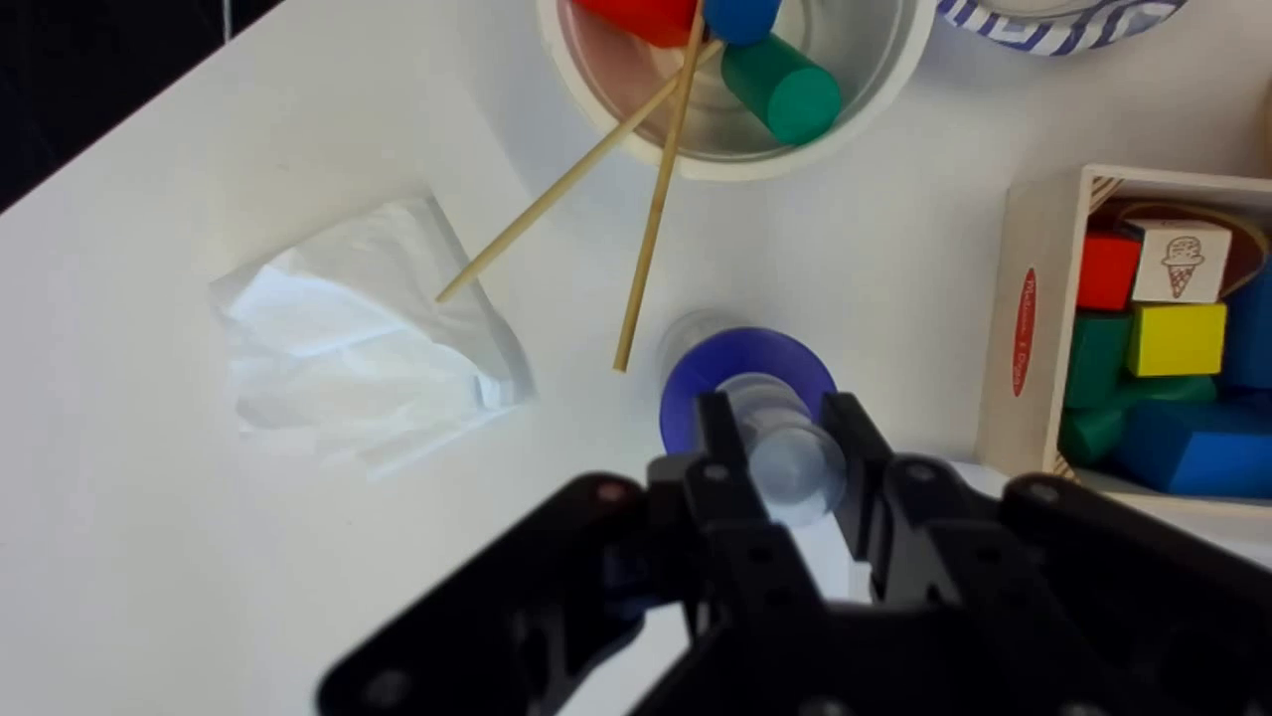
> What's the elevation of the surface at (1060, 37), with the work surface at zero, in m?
Approximately 0.037 metres
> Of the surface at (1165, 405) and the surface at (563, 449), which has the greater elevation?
The surface at (1165, 405)
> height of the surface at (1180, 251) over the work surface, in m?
Approximately 0.058 metres
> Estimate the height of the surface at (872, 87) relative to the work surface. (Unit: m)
Approximately 0.050 metres
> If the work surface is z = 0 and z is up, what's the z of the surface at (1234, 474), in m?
Approximately 0.065 metres
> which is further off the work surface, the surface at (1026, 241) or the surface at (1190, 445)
The surface at (1190, 445)
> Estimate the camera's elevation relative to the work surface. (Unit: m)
Approximately 0.365 metres
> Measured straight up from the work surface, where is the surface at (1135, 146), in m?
Approximately 0.000 metres
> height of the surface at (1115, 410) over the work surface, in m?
Approximately 0.035 metres
